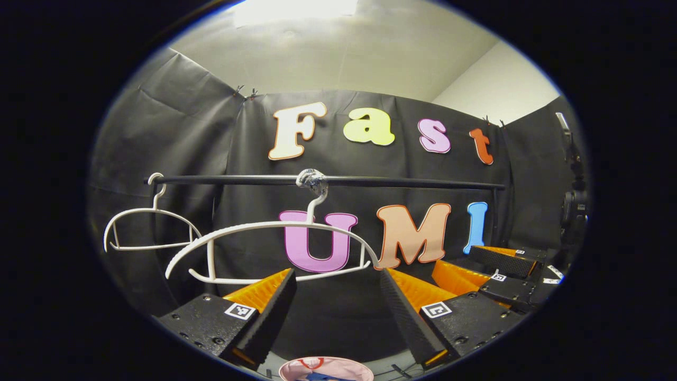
What's the distance from my viewpoint to point (x=347, y=318)? [centimeters] A rough figure will do. Answer in JSON.

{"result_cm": 48}

depth of point (x=464, y=128)
[centimeters] A rough figure will do. Answer in JSON.

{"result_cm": 67}

When you look at this picture and think about how far things are from the camera, which would you say is nearer, point (x=230, y=298) or point (x=233, y=171)? Answer in JSON.

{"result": "point (x=230, y=298)"}

What's the camera depth reading for point (x=419, y=150)? [centimeters] A rough figure will do. Answer in JSON.

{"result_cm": 62}

If you stretched a string from point (x=233, y=171) straight to point (x=230, y=298), how long would it be? [centimeters] A rough figure will do. Answer in JSON.

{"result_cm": 69}

distance from camera to point (x=439, y=120)? [centimeters] A rough figure will do. Answer in JSON.

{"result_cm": 67}

